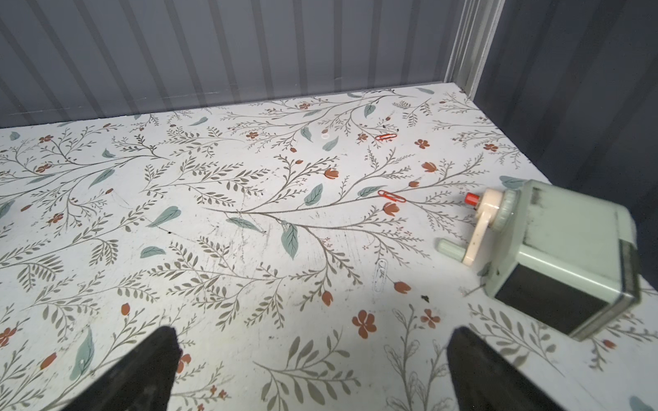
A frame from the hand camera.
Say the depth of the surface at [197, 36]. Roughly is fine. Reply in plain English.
That's 37cm.

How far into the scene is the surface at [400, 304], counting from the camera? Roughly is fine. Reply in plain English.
Depth: 21cm.

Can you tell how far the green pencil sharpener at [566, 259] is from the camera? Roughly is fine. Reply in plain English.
About 17cm.

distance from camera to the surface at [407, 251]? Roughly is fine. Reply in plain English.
Looks like 24cm.

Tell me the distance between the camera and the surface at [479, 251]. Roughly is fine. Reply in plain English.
Estimated at 24cm.

